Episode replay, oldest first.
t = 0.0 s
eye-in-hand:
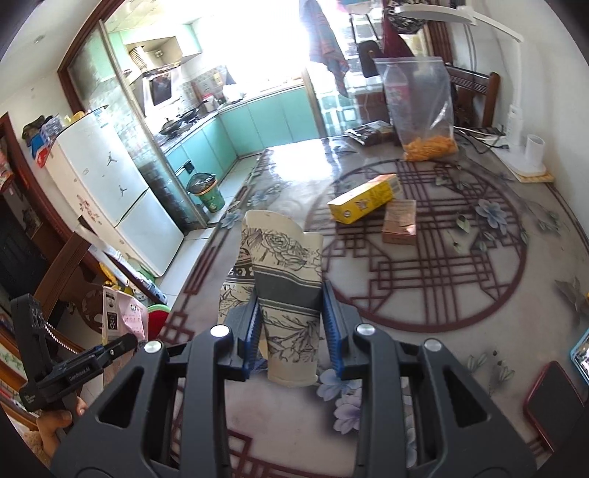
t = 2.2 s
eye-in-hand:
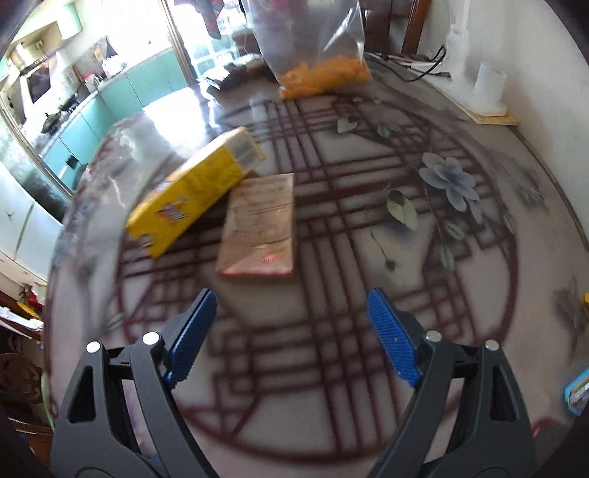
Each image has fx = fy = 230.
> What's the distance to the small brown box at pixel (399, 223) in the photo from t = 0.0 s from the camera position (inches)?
13.3in.
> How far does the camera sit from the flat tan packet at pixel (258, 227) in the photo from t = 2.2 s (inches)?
6.5in.
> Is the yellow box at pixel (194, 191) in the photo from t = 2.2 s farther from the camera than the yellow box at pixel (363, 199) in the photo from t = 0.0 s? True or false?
False.
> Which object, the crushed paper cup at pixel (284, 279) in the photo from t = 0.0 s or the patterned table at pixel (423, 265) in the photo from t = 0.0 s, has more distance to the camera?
The patterned table.
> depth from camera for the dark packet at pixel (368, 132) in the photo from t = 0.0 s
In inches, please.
23.5in.
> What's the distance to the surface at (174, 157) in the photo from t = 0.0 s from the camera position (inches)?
75.3in.
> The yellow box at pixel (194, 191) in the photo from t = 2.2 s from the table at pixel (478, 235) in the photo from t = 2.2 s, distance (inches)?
9.9in.
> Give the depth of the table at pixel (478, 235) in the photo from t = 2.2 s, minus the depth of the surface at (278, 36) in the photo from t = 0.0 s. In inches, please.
-76.3in.
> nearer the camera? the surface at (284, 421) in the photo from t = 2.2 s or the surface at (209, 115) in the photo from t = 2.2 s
The surface at (284, 421) in the photo from t = 2.2 s.
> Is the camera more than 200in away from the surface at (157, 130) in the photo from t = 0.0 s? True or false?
False.
